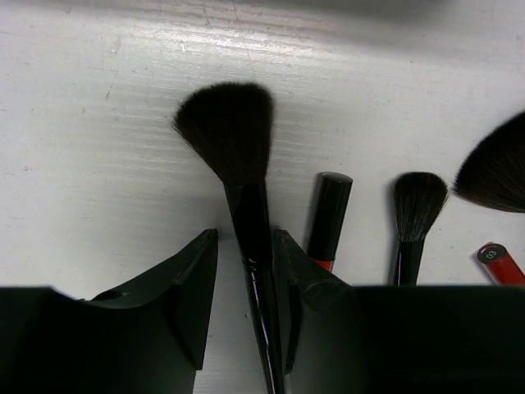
Does the fan brush near <490, 176> lie within pixel columns width / 2 to width?
Answer: yes
The fan brush near <490, 176> would end up on which side, left or right, if the picture were turned through 360°?
Answer: right
Which vertical line of a 3x3 composition grid lies closer to the black brush near <420, 192>: right or left?
Answer: right
